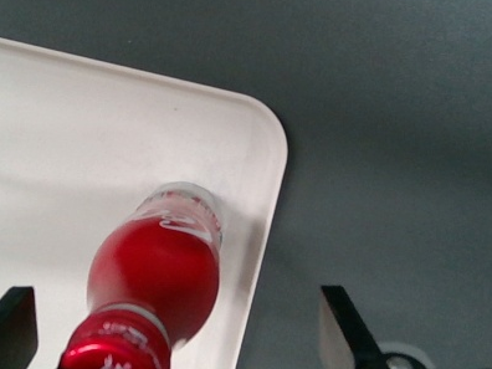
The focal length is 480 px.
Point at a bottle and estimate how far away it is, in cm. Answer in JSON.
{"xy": [153, 273], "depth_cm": 16.8}
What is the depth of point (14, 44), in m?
0.295
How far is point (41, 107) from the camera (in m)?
0.297
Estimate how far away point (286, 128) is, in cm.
29.6
